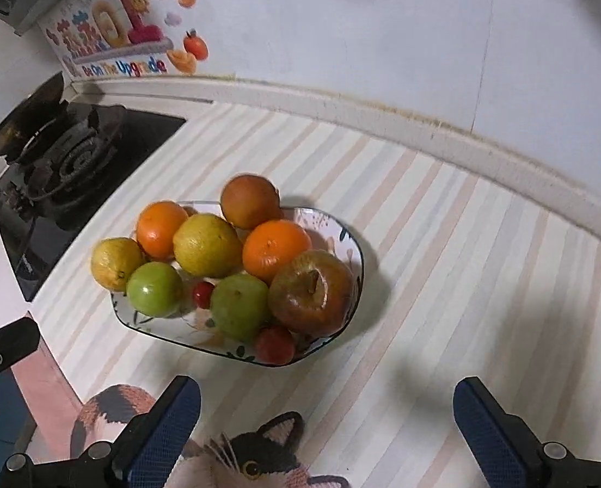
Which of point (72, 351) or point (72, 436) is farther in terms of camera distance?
point (72, 351)

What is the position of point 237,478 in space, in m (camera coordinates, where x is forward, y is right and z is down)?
(0.228, -0.057, 0.193)

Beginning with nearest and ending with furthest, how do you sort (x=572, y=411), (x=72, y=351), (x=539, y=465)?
(x=539, y=465), (x=572, y=411), (x=72, y=351)

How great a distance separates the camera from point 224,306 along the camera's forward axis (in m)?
0.251

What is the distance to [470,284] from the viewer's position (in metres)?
0.286

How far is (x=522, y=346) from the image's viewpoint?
0.241m

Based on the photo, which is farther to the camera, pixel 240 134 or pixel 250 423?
pixel 240 134

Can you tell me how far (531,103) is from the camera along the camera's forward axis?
255 millimetres

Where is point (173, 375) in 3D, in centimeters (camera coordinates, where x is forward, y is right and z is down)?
(29.2, -12.6, 12.3)

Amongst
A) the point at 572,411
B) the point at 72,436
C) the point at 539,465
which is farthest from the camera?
the point at 72,436

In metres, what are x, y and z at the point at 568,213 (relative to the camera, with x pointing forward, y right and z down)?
(0.296, 0.303, -0.047)

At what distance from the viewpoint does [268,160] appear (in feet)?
1.418

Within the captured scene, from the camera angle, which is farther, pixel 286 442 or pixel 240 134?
pixel 240 134

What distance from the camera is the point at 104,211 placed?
45.9 centimetres

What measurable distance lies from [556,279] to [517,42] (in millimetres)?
236

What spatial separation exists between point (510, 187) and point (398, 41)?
0.209 metres

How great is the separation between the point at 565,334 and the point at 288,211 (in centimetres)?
30.2

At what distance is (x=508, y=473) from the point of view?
6.1 cm

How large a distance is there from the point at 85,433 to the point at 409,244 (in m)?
0.407

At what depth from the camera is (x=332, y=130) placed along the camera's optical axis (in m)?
0.442

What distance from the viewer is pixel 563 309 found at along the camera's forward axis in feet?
0.816

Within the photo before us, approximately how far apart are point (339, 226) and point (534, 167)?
0.230 metres

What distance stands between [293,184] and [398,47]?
20.2cm
